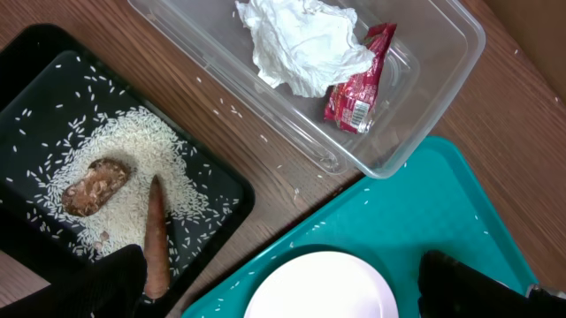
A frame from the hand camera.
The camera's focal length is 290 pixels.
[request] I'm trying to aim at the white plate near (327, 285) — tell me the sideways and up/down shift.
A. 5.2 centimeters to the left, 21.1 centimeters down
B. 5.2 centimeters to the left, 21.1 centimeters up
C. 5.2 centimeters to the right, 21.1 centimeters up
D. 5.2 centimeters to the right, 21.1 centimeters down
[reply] D. 5.2 centimeters to the right, 21.1 centimeters down
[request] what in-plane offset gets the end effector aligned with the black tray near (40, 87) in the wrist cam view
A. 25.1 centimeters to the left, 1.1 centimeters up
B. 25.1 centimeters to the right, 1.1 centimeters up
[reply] A. 25.1 centimeters to the left, 1.1 centimeters up
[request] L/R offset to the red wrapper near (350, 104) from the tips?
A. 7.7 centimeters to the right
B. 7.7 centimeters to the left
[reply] A. 7.7 centimeters to the right
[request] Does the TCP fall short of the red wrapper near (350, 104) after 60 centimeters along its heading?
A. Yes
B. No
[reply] B. No
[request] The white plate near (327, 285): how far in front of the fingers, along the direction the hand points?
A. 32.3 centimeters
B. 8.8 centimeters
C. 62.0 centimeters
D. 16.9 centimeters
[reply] D. 16.9 centimeters
